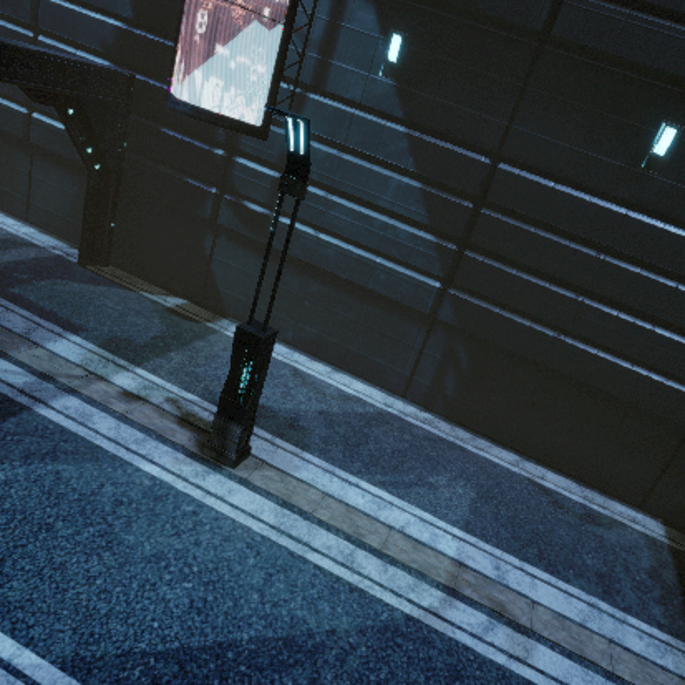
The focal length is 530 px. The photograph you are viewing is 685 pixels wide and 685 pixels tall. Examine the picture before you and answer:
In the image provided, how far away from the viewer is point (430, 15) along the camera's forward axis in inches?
415

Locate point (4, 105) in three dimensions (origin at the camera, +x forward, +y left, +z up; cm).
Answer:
(1521, 888, 632)

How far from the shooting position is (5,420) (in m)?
8.82

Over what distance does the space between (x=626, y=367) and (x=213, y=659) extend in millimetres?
9142

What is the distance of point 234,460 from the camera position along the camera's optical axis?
8.99m

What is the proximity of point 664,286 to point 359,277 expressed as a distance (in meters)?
6.50

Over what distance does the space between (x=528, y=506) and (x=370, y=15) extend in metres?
10.6

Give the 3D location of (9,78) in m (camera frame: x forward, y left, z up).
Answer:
(10.93, 6.29, 5.05)

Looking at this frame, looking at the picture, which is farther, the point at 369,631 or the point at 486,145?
the point at 486,145

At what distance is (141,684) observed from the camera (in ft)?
19.0

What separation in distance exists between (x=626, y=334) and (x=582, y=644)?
5926 millimetres

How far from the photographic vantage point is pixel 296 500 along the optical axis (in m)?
8.84

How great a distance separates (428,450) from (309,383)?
10.4 feet

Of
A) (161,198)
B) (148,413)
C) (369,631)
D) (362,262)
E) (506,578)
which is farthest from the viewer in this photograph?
(161,198)

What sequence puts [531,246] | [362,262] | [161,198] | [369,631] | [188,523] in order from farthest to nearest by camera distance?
[161,198]
[362,262]
[531,246]
[188,523]
[369,631]

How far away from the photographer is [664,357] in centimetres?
1024

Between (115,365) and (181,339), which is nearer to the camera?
(115,365)

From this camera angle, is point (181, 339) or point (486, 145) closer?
point (486, 145)

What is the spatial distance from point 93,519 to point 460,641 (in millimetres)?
5234

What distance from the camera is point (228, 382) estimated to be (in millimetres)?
8812

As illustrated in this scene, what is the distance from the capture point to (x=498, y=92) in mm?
10396

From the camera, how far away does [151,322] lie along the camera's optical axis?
13034mm

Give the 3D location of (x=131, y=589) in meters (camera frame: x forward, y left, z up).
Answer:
(6.74, 2.50, -2.98)
